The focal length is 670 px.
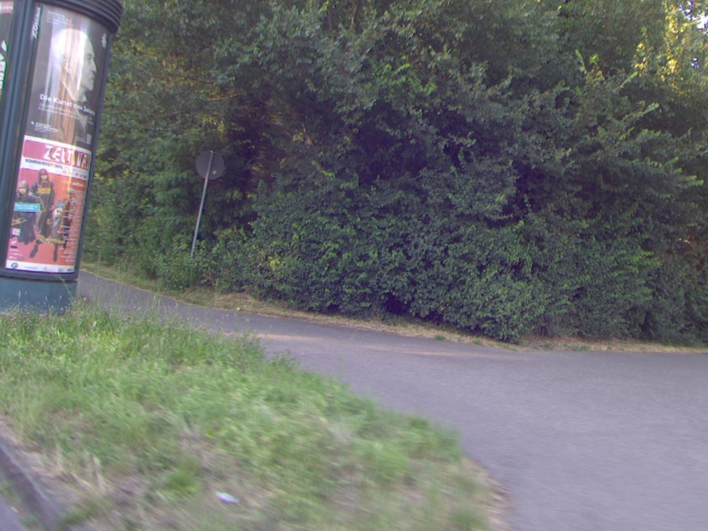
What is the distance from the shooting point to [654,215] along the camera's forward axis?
49.8 ft

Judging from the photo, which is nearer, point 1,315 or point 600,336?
point 1,315

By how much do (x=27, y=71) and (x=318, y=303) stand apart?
617 centimetres

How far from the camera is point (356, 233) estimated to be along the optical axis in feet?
42.2

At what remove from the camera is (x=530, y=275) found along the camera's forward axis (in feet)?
43.7

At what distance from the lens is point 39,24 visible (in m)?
8.90

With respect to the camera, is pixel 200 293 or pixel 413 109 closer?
pixel 413 109

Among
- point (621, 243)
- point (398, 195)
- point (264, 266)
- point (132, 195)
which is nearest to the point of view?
point (398, 195)

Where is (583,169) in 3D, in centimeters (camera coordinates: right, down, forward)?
(439, -176, 1259)

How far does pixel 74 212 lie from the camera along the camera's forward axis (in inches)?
376

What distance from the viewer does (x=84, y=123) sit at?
9.49 m

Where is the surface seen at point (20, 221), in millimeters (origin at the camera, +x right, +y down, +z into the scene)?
(-4390, -560, 9041)

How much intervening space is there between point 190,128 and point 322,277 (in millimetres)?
5837

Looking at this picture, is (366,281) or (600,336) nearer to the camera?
(366,281)

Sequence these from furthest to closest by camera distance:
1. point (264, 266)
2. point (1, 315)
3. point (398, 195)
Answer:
point (264, 266) > point (398, 195) > point (1, 315)

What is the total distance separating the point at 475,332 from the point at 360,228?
293cm

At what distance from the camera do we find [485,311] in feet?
39.6

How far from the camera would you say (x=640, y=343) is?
57.1 ft

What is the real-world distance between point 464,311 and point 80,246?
655 centimetres

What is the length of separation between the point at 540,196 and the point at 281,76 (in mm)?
5663

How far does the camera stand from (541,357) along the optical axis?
1147cm

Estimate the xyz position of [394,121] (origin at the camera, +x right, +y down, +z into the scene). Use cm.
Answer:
(75, -253, 1211)

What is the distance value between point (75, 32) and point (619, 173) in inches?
388
